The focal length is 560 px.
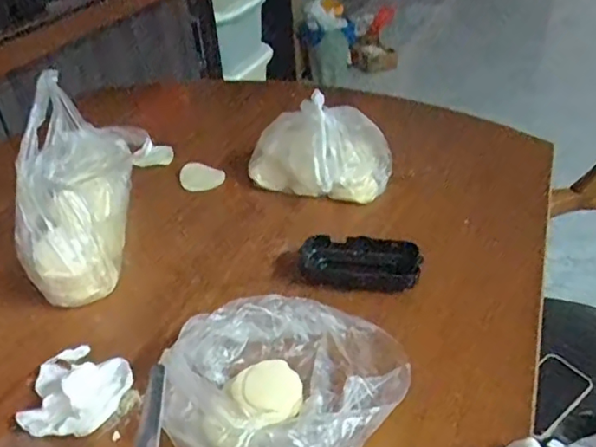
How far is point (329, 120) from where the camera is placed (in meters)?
0.62

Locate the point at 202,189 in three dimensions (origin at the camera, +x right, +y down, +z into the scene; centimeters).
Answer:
(-11.5, -4.1, 67.6)

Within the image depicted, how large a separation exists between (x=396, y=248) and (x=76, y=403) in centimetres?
29.8

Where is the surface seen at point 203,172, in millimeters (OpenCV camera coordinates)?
(-118, -63, 698)

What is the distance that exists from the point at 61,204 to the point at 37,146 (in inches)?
2.27

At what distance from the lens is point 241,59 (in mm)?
1985

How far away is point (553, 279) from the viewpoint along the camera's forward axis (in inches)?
76.47

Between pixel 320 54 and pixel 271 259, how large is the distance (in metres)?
2.45

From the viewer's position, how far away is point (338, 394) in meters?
0.42

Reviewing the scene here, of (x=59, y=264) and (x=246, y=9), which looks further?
(x=246, y=9)

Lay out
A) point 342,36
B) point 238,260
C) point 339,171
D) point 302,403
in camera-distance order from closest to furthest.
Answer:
1. point 302,403
2. point 238,260
3. point 339,171
4. point 342,36

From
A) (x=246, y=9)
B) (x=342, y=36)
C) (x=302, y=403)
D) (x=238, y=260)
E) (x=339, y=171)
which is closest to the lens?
(x=302, y=403)

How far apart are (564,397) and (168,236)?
64.0cm

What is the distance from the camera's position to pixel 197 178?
69.0 cm

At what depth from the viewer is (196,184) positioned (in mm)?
684

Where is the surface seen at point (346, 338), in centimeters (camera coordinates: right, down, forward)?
(4.0, 9.4, 46.1)

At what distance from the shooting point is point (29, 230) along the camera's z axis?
491mm

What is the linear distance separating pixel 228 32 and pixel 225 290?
1628 millimetres

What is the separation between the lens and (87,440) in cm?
40.5

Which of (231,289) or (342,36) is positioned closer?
(231,289)

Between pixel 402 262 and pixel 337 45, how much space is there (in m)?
2.34

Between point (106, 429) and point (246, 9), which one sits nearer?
point (106, 429)

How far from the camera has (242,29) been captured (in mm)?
1931
